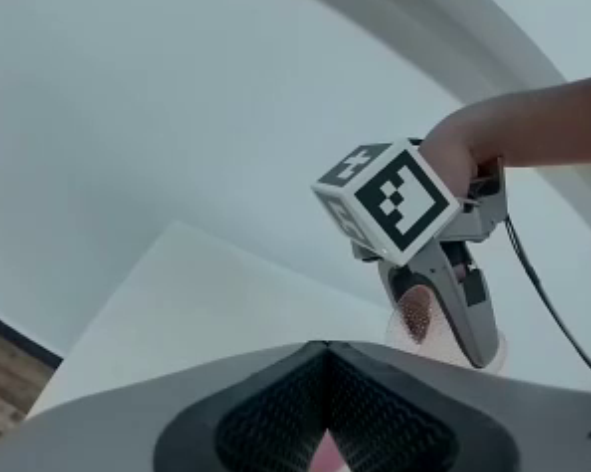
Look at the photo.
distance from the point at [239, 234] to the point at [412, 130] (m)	0.487
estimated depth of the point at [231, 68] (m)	0.586
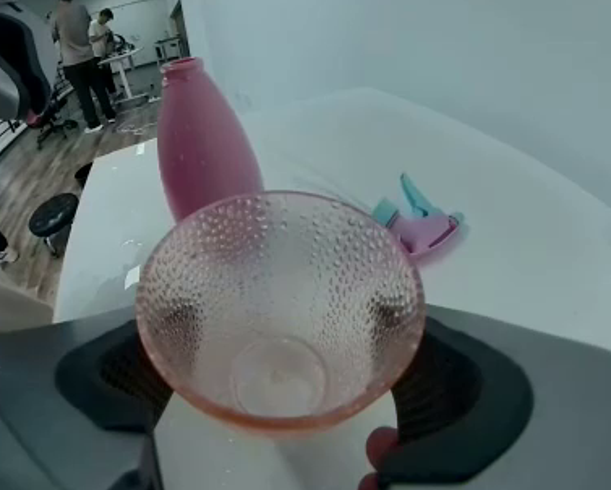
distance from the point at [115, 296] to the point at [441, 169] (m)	0.366
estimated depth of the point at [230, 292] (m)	0.092
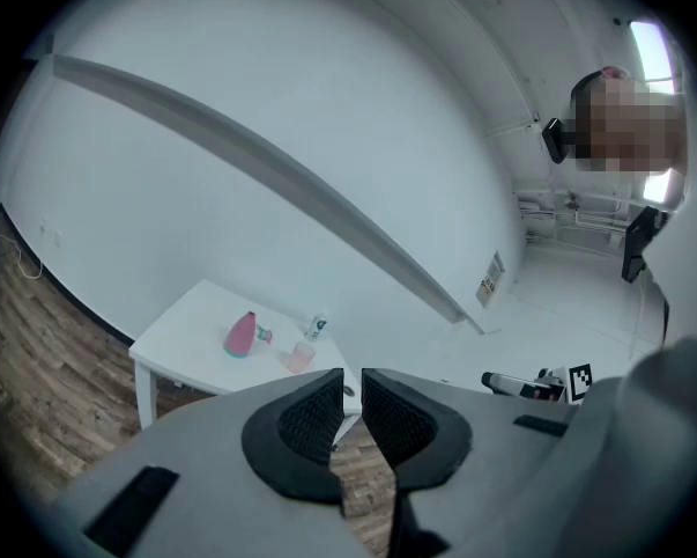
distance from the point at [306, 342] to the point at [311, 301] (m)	0.283
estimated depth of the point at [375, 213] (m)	0.921
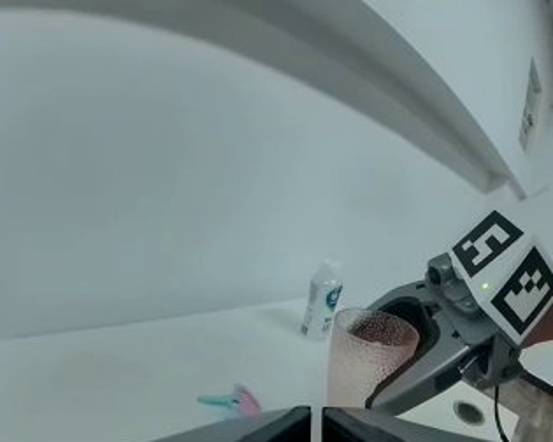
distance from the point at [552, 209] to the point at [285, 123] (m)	2.246
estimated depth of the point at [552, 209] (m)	1.448
